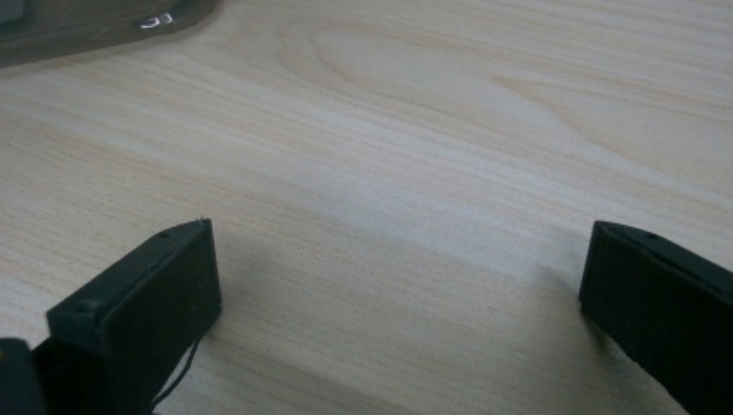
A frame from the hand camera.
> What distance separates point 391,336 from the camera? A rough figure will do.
The z-distance from the camera to point 391,336 is 9 cm.
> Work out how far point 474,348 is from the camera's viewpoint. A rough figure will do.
The distance from the camera to point 474,348 is 9 cm.
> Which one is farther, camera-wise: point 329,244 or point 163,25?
Between point 329,244 and point 163,25, the greater distance from the camera belongs to point 163,25.
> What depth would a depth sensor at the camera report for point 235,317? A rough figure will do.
From the viewpoint of this photo, point 235,317 is 10 cm away.
